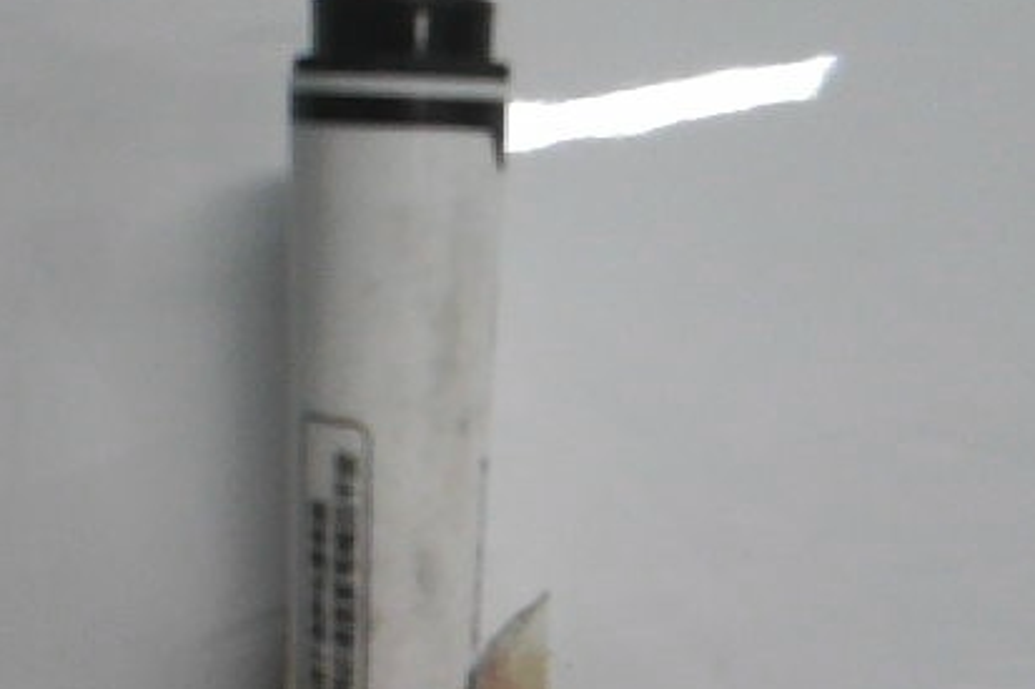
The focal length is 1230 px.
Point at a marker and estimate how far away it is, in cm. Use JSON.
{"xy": [397, 81], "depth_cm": 7.9}
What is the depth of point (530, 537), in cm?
11.4
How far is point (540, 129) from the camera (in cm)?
10.3
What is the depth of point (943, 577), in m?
0.119
